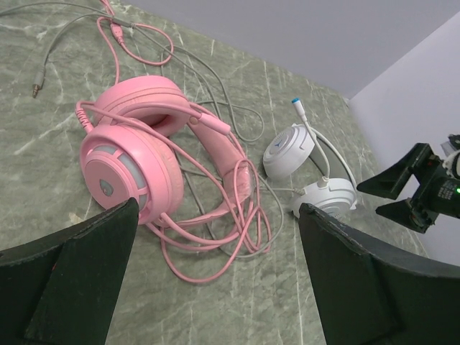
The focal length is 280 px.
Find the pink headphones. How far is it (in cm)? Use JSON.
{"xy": [128, 161], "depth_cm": 23.2}
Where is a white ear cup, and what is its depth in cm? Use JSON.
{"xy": [292, 145], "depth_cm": 40.5}
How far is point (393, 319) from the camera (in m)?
0.07
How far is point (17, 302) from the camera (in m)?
0.07
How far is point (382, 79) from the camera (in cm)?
84.9
